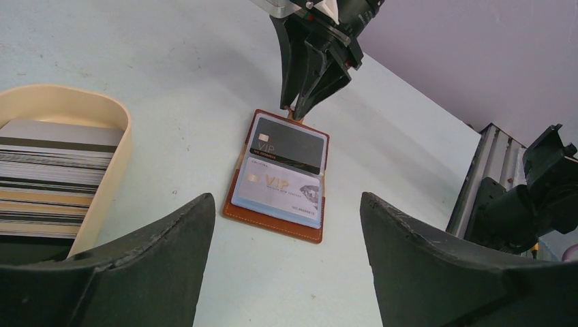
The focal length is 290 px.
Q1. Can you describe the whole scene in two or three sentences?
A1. A reddish-brown card holder with a dark VIP card and a pale VIP card lies on a white table, with another black gripper reaching its top edge. A tan rounded tray with a stack of flat, striped-looking items is at the left. A metal rail and more black robot parts are at the right.

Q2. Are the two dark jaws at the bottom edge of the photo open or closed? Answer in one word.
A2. Open

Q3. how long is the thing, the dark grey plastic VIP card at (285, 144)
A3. The longest visible dimension of the dark grey plastic VIP card at (285, 144) is 8.7 cm.

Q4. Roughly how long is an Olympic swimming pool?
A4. 50 metres

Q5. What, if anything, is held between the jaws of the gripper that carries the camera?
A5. Nothing

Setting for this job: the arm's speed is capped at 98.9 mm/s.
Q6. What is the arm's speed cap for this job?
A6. The arm's speed is capped at 98.9 mm/s.

